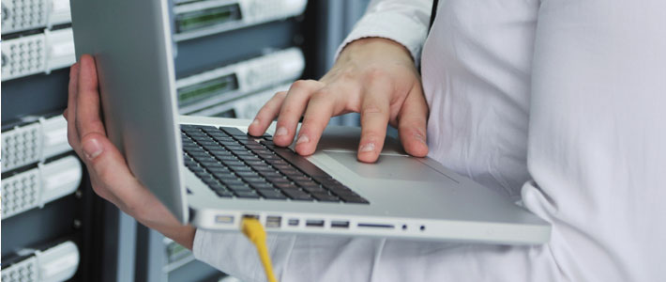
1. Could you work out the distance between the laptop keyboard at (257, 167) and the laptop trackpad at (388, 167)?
I'd say 10.7 cm.
